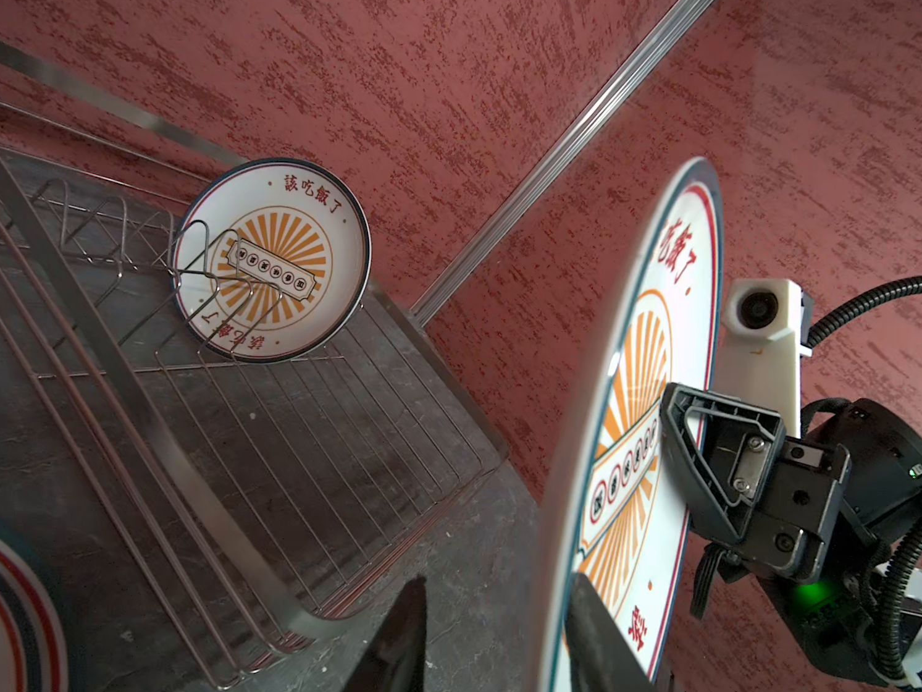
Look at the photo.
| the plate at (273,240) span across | 16.8 centimeters |
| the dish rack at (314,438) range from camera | 40.5 centimeters |
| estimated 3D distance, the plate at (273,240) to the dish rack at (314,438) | 17.7 centimeters |
